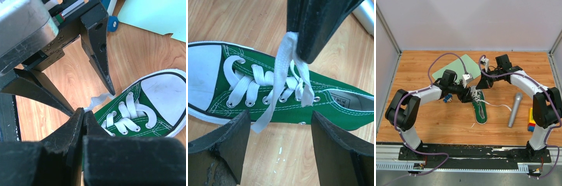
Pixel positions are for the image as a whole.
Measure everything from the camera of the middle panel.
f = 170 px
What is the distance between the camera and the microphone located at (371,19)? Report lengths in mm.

I'd say 283 millimetres.

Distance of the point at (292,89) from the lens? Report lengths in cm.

It's roughly 16.9 centimetres from the lens.

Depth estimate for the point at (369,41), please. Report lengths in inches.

I'd estimate 12.0 inches.

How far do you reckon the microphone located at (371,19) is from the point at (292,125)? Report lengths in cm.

My estimate is 22.5 centimetres.

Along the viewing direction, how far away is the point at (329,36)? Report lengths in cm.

About 7.7 centimetres.

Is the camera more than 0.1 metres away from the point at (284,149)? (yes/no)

yes

